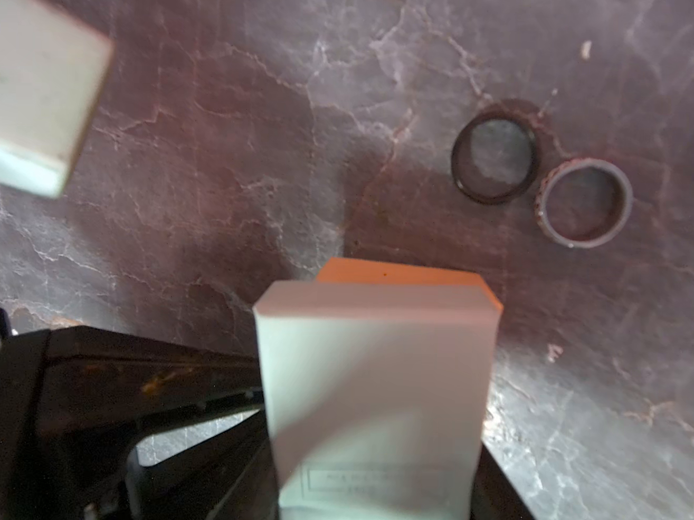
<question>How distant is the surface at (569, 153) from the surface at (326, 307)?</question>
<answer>Roughly 7.7 centimetres</answer>
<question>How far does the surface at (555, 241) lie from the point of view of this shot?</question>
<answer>Roughly 10.0 centimetres</answer>
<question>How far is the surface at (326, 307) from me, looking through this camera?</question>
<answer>Roughly 7.5 centimetres</answer>
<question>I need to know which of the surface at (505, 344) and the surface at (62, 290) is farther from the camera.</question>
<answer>The surface at (62, 290)</answer>
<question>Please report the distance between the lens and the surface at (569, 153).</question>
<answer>Roughly 9.4 centimetres</answer>
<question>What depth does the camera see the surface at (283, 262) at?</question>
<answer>Roughly 13.0 centimetres</answer>
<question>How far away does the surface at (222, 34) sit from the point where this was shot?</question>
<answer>Roughly 11.6 centimetres</answer>
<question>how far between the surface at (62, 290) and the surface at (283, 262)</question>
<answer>Roughly 11.3 centimetres</answer>
